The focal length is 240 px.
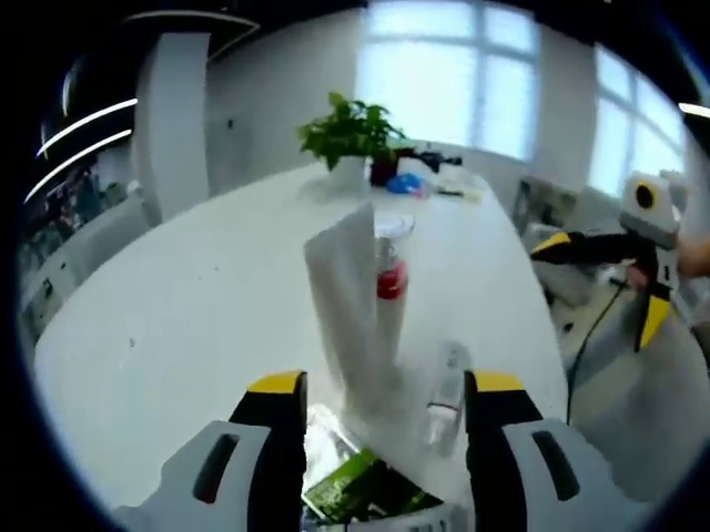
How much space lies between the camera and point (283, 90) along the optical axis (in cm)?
177.1

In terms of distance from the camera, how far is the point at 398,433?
18.0cm

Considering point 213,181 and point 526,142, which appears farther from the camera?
point 213,181

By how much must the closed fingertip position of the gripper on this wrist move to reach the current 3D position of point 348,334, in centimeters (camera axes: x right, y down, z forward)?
(-1.2, -2.0, -1.0)

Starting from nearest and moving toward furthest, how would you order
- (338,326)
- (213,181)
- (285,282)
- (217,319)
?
(338,326) → (217,319) → (285,282) → (213,181)

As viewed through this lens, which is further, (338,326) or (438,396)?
(438,396)

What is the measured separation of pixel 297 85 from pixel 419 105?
1258 mm

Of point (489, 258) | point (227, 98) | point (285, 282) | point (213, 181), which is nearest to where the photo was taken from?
point (285, 282)

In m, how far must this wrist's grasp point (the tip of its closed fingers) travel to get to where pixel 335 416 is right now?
0.117

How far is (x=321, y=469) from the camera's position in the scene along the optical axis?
14.2 centimetres

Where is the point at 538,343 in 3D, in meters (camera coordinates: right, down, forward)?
(0.228, 0.100, 0.266)

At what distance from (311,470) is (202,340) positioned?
22.1 centimetres

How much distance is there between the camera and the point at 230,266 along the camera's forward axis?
0.390m

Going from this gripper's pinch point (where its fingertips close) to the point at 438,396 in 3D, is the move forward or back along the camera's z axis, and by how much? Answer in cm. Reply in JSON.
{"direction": "forward", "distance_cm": 6.1}

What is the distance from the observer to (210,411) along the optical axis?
16.8 cm

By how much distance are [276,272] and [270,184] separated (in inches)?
30.37

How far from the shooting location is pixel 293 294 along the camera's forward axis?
1.114ft

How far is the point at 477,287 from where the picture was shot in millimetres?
371

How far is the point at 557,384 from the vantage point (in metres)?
0.207

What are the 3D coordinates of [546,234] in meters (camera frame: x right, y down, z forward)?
(1.037, -0.234, 1.164)

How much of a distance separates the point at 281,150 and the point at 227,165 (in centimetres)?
90.4

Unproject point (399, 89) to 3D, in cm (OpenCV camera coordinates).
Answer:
(20.0, -163.4, 162.7)

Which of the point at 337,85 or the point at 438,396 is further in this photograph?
the point at 337,85

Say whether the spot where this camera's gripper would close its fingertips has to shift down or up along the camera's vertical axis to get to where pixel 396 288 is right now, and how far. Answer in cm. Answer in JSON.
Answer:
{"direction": "up", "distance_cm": 3.9}

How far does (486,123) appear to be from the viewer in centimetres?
161.5

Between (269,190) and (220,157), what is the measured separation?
8.119 ft

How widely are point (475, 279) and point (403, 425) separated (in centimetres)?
28.3
